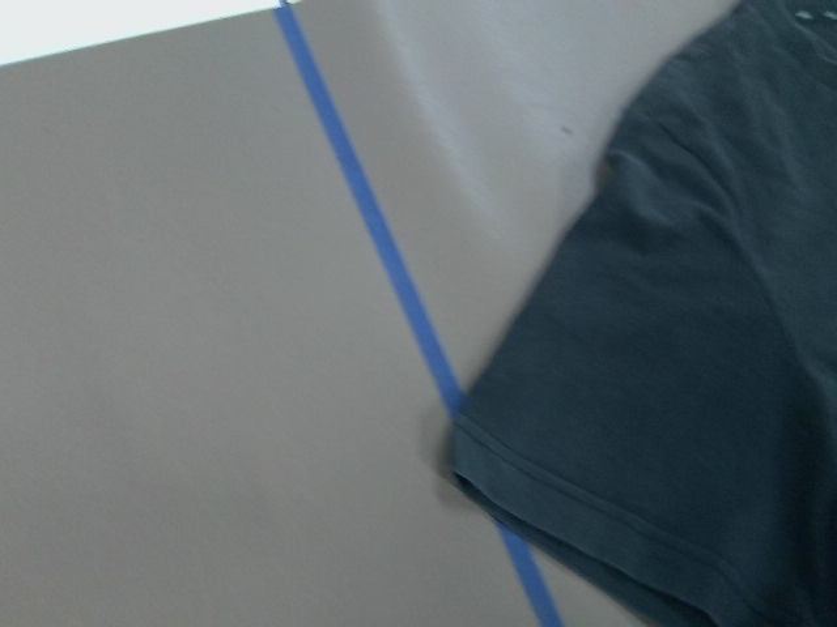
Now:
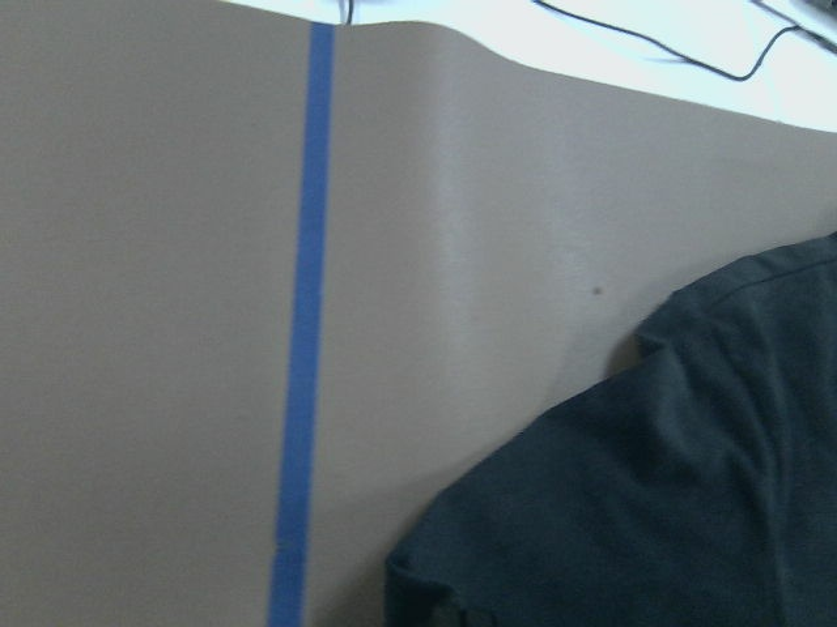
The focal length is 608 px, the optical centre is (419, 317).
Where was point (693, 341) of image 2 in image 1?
[649, 140]
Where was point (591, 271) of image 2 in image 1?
[556, 117]
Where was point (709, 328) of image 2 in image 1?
[657, 125]
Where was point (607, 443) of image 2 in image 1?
[613, 237]
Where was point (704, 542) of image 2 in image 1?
[701, 277]
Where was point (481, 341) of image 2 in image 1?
[500, 202]
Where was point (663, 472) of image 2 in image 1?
[658, 241]
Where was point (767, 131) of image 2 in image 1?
out of view
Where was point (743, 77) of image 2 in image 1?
out of view
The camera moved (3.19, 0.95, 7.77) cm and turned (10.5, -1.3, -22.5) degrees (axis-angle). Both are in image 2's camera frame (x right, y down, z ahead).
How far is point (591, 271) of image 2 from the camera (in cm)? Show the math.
In image 1: (556, 117)
Lens distortion: small
With the camera's turn undone = (556, 117) rotated by (-10.5, 1.3, 22.5) degrees = (609, 298)
Disparity in y = 298 - 271 = 27 px
Pixels from centre = 298 - 317 = -19 px
Depth = (focal length * move down - pixels from centre * move ahead) / disparity = (608 * 0.95 - (-19) * 7.77) / 27 = (577.6 - (-147.63)) / 27 = 725.23 / 27 = 26.9 cm
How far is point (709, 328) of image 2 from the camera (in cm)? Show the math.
In image 1: (657, 125)
Lens distortion: small
With the camera's turn undone = (657, 125) rotated by (-10.5, 1.3, 22.5) degrees = (700, 343)
Disparity in y = 343 - 328 = 15 px
Pixels from centre = 343 - 317 = 26 px
Depth = (focal length * move down - pixels from centre * move ahead) / disparity = (608 * 0.95 - 26 * 7.77) / 15 = (577.6 - 202.02) / 15 = 375.58 / 15 = 25.0 cm
